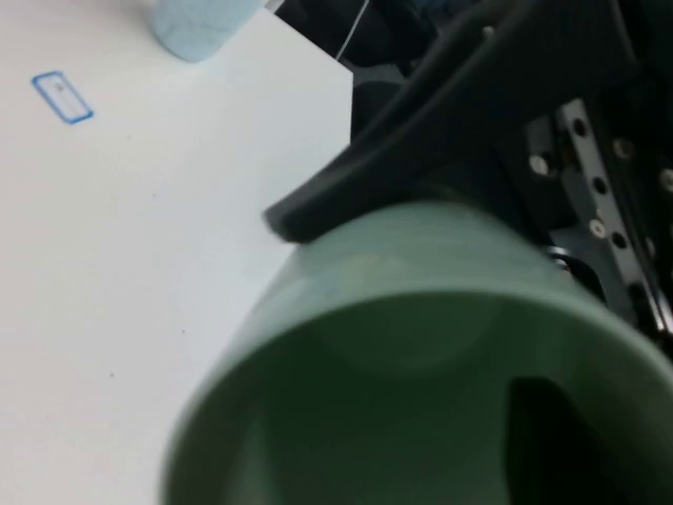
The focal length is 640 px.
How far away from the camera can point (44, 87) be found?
41.9 centimetres

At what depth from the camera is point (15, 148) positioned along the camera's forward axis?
0.381 m

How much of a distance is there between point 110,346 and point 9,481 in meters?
0.087

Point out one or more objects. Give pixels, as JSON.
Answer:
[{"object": "cup", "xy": [421, 317]}]

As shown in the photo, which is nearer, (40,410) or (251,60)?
(40,410)

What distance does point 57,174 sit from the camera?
0.390 m

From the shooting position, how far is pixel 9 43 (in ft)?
1.374

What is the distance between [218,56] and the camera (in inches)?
22.21

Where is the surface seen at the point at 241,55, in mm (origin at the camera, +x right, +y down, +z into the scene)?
(-90, -187, 592)

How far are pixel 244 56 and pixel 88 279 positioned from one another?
0.306 m

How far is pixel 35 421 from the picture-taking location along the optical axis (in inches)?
12.18

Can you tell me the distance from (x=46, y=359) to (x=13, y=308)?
0.031m

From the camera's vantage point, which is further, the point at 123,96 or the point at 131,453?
the point at 123,96

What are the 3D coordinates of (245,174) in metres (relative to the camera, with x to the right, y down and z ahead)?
(-0.074, -0.067, 0.507)

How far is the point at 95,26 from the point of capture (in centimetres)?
48.0

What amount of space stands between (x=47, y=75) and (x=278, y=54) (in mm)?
262

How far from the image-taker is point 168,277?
0.406 meters
